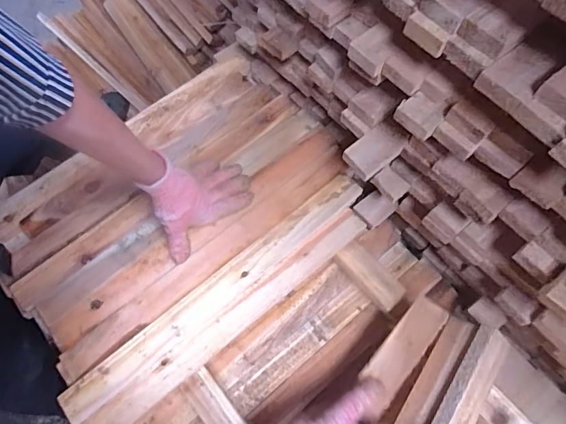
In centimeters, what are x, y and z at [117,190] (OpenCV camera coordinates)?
(-25.1, -3.3, 60.9)

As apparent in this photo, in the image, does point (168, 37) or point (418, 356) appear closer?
point (418, 356)

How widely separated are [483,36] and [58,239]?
56.9 centimetres

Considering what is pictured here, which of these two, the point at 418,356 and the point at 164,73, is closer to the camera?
the point at 418,356

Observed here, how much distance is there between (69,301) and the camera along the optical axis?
542 millimetres

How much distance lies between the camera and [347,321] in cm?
62.3

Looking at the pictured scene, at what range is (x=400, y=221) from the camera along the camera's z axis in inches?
27.11

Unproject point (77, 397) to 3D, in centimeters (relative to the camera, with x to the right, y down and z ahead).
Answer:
(-25.5, 23.1, 49.6)

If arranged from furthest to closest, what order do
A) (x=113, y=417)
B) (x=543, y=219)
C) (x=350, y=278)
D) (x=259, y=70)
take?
(x=259, y=70) → (x=350, y=278) → (x=113, y=417) → (x=543, y=219)

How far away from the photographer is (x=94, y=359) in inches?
20.36

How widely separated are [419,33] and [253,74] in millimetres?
376

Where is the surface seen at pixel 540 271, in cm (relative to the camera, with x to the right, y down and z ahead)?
(27.0, 6.3, 46.4)

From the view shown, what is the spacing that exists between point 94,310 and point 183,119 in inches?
12.96

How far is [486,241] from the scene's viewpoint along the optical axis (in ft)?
1.74

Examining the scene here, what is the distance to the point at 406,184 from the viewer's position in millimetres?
580

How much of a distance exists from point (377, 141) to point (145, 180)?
0.931ft

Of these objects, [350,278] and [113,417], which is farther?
[350,278]

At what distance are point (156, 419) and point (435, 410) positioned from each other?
363 millimetres

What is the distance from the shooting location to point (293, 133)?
2.199 ft

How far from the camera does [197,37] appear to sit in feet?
3.24

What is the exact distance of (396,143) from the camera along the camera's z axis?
0.51 metres

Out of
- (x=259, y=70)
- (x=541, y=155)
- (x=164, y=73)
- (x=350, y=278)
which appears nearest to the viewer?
(x=541, y=155)

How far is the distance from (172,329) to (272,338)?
15.2cm
